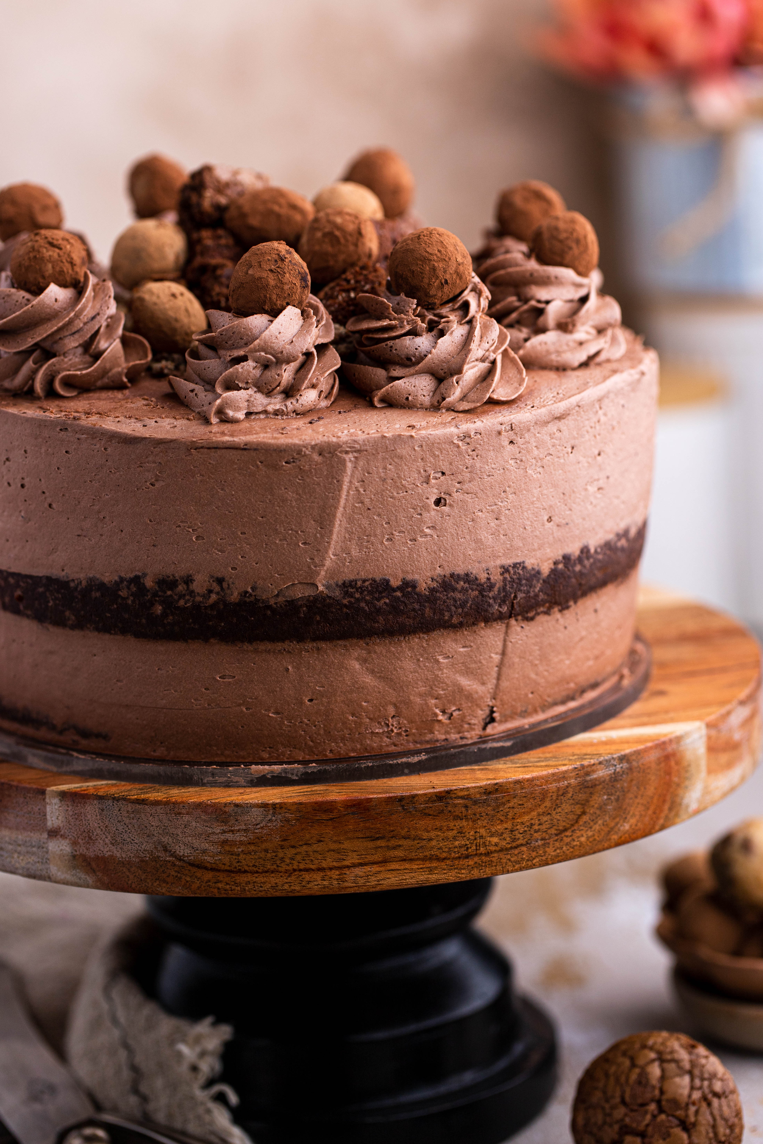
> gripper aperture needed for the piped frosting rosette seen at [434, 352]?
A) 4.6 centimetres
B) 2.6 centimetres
A
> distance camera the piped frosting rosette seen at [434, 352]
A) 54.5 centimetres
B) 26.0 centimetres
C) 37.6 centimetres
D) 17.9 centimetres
A
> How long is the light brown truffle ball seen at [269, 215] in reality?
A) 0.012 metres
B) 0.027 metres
B
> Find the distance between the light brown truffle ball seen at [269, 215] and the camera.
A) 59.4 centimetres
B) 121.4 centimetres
A
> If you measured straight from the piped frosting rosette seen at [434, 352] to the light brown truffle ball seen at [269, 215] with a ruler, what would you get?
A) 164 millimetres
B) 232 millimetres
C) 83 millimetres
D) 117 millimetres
C
